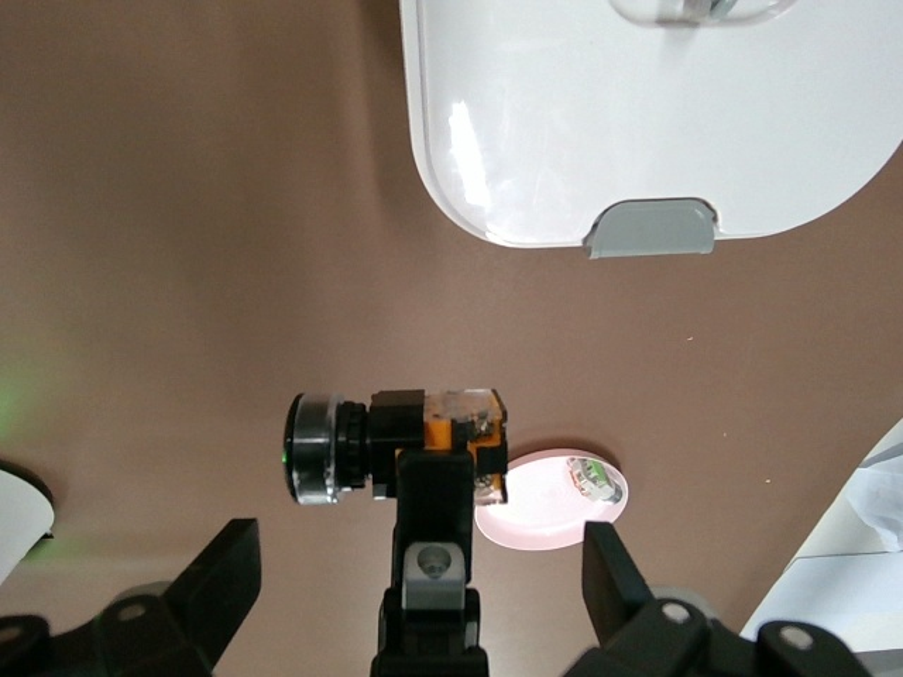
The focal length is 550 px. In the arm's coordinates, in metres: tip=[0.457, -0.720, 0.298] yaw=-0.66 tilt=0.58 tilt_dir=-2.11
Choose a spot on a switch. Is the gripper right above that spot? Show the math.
Switch: pixel (455, 430)
Spot straight below the gripper: (404, 181)
Error right in the picture ≈ 0.014 m
Error up in the picture ≈ -0.012 m
Picture right, in the arm's axes = (cos(yaw), sin(yaw)) = (cos(-0.66), sin(-0.66)) = (0.790, -0.613)
Picture up, in the arm's axes = (-sin(yaw), cos(yaw)) = (0.613, 0.790)
Move = error right × picture right + error up × picture up = 0.014 × (0.790, -0.613) + (-0.012) × (0.613, 0.790) = (0.004, -0.018) m
Goal = tip + move = (0.457, -0.720) + (0.004, -0.018) = (0.461, -0.738) m
Length of the move = √(0.004² + (-0.018)²) = 0.018 m
Lined up (within 0.02 m)? 0.018 < 0.02, so yes
